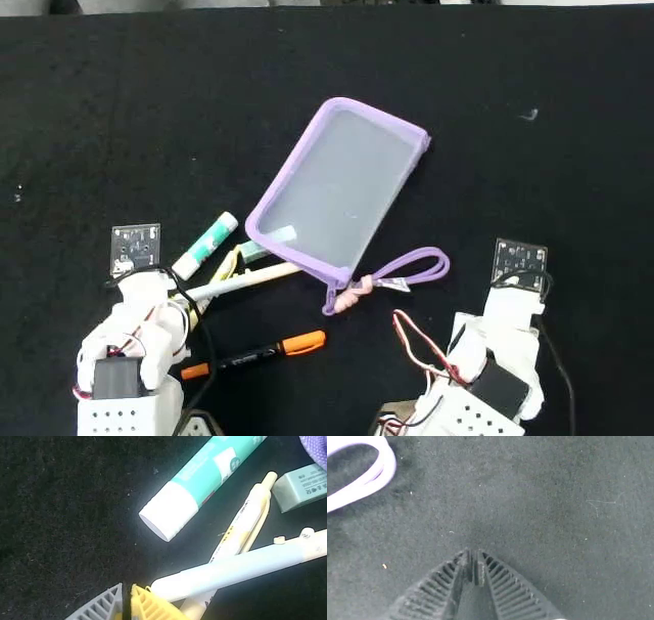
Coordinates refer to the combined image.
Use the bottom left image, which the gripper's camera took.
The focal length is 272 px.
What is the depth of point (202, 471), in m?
0.127
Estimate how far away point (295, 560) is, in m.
0.125
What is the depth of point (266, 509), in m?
0.138
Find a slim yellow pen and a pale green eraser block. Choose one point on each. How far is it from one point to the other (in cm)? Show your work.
Slim yellow pen: pixel (246, 516), depth: about 13.4 cm
Pale green eraser block: pixel (308, 486), depth: about 13.1 cm
Offset in the image plane: about 3.2 cm
Depth offset = 13.4 - 13.1 = 0.3 cm
Distance = sqrt(offset in the image plane^2 + depth offset^2) = sqrt(3.2^2 + 0.3^2) = 3.2 cm
